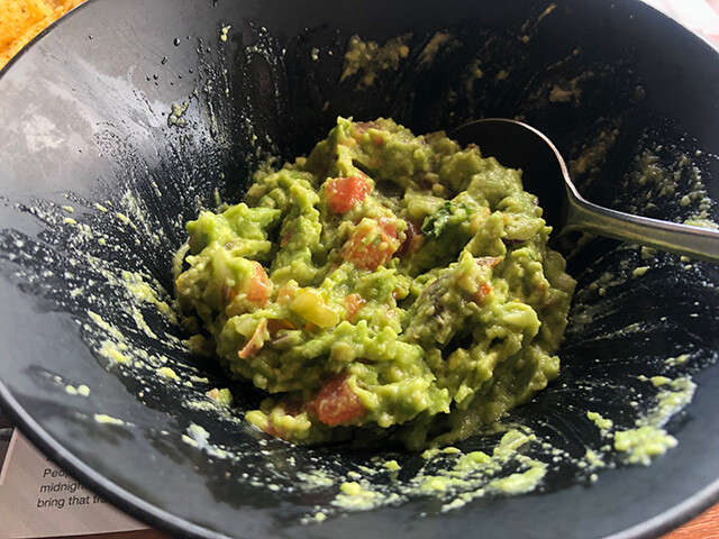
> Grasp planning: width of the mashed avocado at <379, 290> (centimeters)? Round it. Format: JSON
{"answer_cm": 11}
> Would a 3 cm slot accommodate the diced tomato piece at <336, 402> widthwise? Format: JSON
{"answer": true}
